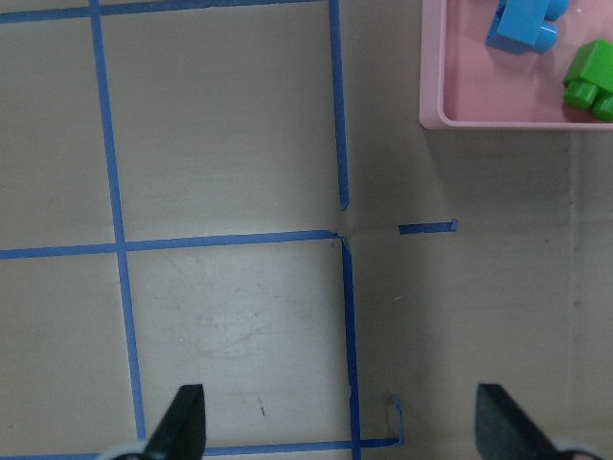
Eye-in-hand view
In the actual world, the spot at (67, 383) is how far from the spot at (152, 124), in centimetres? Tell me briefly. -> Measured in 3D, the distance from the spot at (67, 383) to the spot at (152, 124) is 30.2 cm.
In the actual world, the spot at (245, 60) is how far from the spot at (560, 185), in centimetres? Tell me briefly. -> Measured in 3D, the distance from the spot at (245, 60) to the spot at (560, 185) is 35.1 cm.
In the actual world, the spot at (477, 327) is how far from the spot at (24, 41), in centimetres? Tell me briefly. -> Measured in 3D, the distance from the spot at (477, 327) to the spot at (24, 41) is 55.9 cm.
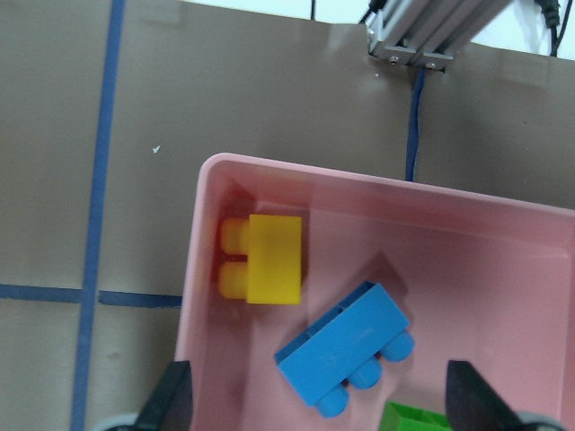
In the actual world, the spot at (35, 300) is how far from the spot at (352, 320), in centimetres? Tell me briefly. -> Measured in 3D, the distance from the spot at (35, 300) to the spot at (352, 320) is 23.4 cm.
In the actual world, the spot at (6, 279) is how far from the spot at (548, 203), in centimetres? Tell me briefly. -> Measured in 3D, the distance from the spot at (6, 279) to the spot at (548, 203) is 44.5 cm.
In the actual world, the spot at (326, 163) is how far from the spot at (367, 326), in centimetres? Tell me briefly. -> Measured in 3D, the distance from the spot at (326, 163) to the spot at (367, 326) is 13.3 cm.
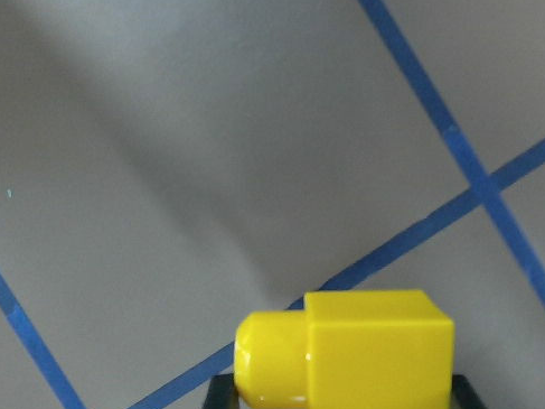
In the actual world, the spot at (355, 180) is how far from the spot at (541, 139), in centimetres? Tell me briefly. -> Measured in 3D, the distance from the spot at (355, 180) to the spot at (541, 139) is 9.4 cm.
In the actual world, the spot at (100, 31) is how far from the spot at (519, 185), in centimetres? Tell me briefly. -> Measured in 3D, the distance from the spot at (100, 31) to the spot at (519, 185) is 22.4 cm.
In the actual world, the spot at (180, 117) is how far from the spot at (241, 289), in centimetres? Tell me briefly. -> Measured in 3D, the distance from the spot at (180, 117) to the spot at (241, 289) is 9.3 cm.
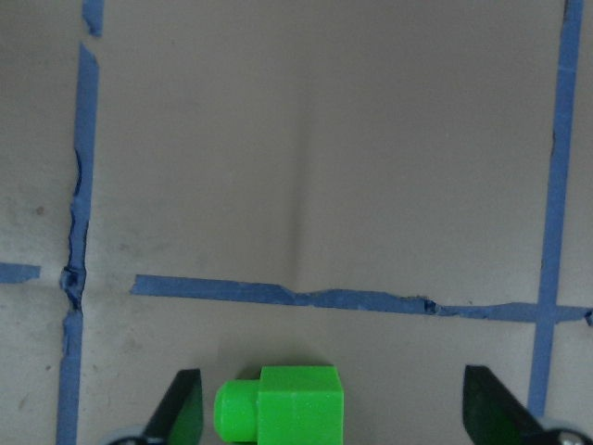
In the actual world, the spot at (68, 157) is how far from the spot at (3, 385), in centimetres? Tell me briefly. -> Measured in 3D, the distance from the spot at (68, 157) to the spot at (3, 385) is 11.9 cm.
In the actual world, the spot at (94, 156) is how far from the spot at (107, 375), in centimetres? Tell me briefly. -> Measured in 3D, the distance from the spot at (94, 156) to the spot at (107, 375) is 10.9 cm.
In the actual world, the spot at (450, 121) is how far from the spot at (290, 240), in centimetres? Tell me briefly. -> Measured in 3D, the distance from the spot at (450, 121) to the spot at (290, 240) is 10.0 cm.
